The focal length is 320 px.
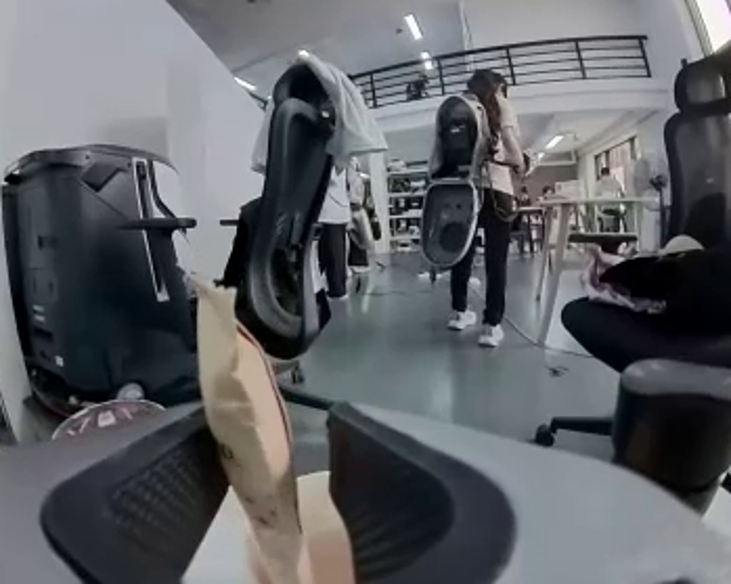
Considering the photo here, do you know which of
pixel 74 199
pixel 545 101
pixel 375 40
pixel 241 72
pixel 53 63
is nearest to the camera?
pixel 74 199

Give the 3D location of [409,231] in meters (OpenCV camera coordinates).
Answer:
(0.854, -1.134, 6.031)

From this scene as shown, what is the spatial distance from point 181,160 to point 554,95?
17.246 feet

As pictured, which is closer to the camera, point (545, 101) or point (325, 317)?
point (325, 317)

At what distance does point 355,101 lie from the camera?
78.8cm

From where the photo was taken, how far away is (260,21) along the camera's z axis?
5086mm

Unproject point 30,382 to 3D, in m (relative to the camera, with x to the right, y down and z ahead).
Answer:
(-1.392, 0.462, 0.868)

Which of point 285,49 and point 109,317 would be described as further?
point 285,49

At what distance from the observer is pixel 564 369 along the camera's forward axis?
1.423m

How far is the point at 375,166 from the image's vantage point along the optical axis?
5.527 metres

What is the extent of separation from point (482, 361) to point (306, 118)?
1.381 m

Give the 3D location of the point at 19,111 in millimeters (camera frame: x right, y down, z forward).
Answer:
(-1704, -893, 811)

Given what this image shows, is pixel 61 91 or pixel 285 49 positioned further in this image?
pixel 285 49

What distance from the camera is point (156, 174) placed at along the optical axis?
3.432 ft

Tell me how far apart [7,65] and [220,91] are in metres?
2.531

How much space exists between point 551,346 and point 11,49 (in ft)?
10.352

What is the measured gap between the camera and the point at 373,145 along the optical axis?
811 mm

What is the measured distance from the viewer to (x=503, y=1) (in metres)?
4.265

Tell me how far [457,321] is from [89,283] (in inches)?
79.22

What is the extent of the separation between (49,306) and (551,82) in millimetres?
6161

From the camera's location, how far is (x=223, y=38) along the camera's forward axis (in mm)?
5247

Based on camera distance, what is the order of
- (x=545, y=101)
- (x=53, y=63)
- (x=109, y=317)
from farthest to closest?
(x=545, y=101) → (x=53, y=63) → (x=109, y=317)

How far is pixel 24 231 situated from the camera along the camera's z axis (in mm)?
735
